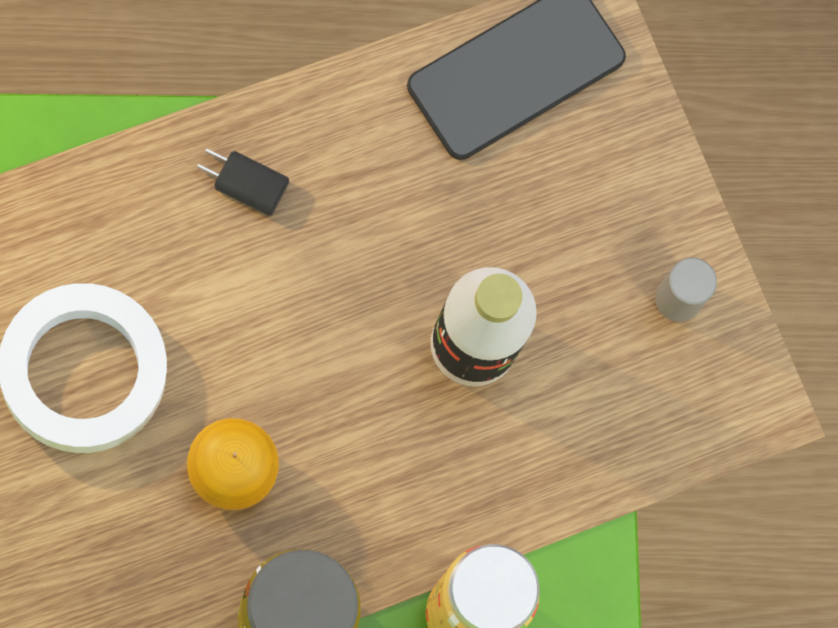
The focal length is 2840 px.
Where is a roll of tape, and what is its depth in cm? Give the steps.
Position in the image: (62, 311)
Endpoints: (83, 284), (83, 452)
Size in the image = 452 − 284 = 168 px
True size ≈ 11.6 cm
Distance from the camera = focal length × true size / size in the image = 2840 × 11.6 / 168 = 196.1 cm
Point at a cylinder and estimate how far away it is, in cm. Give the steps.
Position in the image: (686, 289)
Endpoints: (667, 274), (704, 305)
Size in the image = √((704 − 667)² + (305 − 274)²) = 48 px
True size ≈ 3.3 cm
Distance from the camera = focal length × true size / size in the image = 2840 × 3.3 / 48 = 195.2 cm
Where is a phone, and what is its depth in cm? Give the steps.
Position in the image: (514, 73)
Endpoints: (429, 122), (603, 18)
Size in the image = √((603 − 429)² + (122 − 18)²) = 203 px
True size ≈ 15.0 cm
Distance from the camera = focal length × true size / size in the image = 2840 × 15.0 / 203 = 209.9 cm
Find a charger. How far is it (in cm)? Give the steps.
Position in the image: (249, 181)
Endpoints: (231, 197), (250, 158)
Size in the image = √((250 − 231)² + (197 − 158)²) = 43 px
True size ≈ 3.1 cm
Distance from the camera = focal length × true size / size in the image = 2840 × 3.1 / 43 = 204.7 cm
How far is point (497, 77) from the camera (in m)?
2.023
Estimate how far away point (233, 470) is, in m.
1.890
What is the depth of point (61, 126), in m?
1.993
